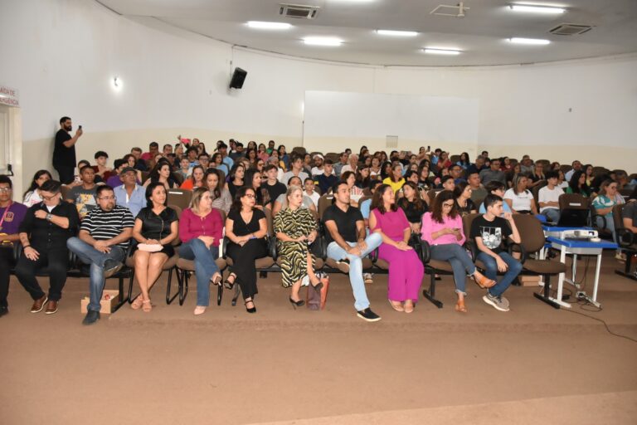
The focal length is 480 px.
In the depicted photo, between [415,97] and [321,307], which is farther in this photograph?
[415,97]

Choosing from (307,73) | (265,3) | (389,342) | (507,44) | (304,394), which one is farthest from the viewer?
(307,73)

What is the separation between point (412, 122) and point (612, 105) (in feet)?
15.7

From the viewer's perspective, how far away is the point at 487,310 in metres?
4.43

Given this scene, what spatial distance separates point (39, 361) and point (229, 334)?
1.31m

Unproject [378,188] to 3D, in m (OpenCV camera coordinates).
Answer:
(0.58, -0.23, 4.64)

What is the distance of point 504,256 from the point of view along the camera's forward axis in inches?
178

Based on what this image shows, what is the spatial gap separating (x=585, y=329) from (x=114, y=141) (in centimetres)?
779

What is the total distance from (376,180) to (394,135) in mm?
6878

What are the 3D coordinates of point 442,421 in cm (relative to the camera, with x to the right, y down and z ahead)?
(69, 116, 265)

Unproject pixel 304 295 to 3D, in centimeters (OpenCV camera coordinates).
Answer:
(-13, 81, 464)

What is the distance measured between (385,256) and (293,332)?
1153mm

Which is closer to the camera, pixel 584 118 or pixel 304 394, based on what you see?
pixel 304 394

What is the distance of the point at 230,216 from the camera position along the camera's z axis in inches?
172

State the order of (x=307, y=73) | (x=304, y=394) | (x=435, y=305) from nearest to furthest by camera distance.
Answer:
(x=304, y=394)
(x=435, y=305)
(x=307, y=73)

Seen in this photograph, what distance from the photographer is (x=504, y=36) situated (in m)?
9.24

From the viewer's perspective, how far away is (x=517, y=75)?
42.5 feet

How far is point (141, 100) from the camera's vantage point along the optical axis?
366 inches

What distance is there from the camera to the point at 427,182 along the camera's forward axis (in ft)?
25.1

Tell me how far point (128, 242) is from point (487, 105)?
11.7 m

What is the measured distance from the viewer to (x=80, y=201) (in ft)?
16.1

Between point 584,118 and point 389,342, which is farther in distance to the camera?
point 584,118

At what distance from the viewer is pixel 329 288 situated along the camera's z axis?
15.9ft
